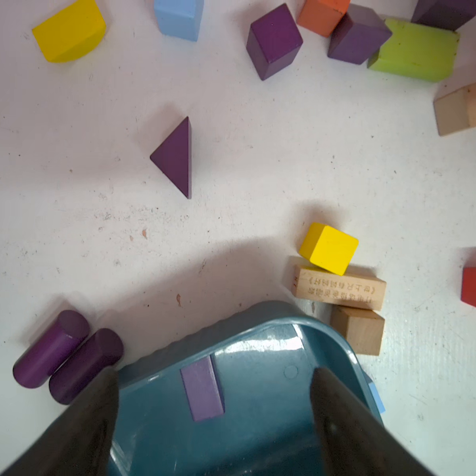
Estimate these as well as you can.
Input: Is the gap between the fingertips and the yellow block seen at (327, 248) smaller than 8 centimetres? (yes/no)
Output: No
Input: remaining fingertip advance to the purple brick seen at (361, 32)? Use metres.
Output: 0.163 metres
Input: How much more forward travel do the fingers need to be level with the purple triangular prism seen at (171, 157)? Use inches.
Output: 5.5 inches
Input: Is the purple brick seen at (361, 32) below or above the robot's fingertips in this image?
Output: Above
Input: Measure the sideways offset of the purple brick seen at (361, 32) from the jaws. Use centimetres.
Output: 10.3 centimetres right
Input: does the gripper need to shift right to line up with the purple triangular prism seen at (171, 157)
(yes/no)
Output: No
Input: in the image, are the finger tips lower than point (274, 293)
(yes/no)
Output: Yes
